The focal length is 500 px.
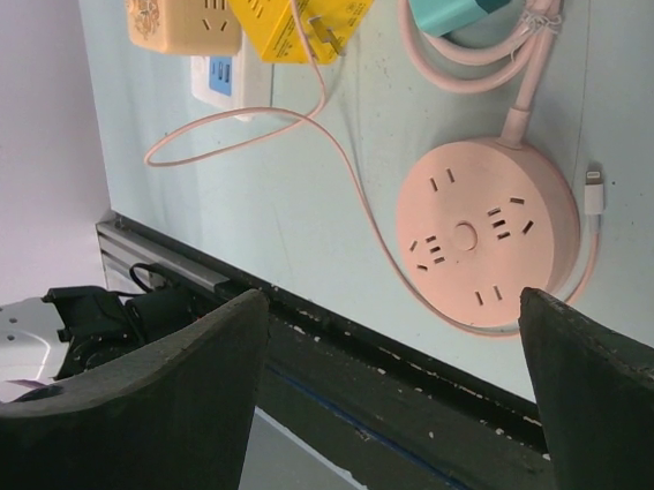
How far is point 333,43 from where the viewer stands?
0.308 metres

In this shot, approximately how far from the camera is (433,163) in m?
0.262

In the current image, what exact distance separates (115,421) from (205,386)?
31 mm

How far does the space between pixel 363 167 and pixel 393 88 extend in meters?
0.060

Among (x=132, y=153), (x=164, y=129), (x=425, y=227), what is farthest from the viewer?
(x=132, y=153)

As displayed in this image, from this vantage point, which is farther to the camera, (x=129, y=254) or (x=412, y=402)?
(x=129, y=254)

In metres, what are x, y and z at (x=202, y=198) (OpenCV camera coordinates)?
(-0.128, -0.048, 0.540)

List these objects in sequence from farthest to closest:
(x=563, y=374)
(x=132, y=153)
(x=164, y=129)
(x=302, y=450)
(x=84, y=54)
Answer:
(x=84, y=54)
(x=132, y=153)
(x=164, y=129)
(x=302, y=450)
(x=563, y=374)

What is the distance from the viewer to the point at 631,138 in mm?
207

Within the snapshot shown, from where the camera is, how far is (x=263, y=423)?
0.544m

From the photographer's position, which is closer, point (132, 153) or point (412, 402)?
point (412, 402)

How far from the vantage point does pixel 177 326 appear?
57.2 centimetres

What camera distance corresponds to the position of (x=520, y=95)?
0.752 ft

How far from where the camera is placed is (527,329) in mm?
134

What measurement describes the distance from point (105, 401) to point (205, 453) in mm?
38

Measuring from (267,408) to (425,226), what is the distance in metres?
0.329

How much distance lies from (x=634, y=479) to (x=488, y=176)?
182 mm

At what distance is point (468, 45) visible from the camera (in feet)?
0.846

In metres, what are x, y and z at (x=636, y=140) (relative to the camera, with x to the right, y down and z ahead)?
(0.138, -0.047, 0.205)

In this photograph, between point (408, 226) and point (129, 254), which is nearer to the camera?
point (408, 226)

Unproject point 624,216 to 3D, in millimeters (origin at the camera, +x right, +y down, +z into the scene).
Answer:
(140, -14, 216)

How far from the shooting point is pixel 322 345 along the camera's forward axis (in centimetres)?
42.8

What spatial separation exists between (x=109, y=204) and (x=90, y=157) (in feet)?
0.258
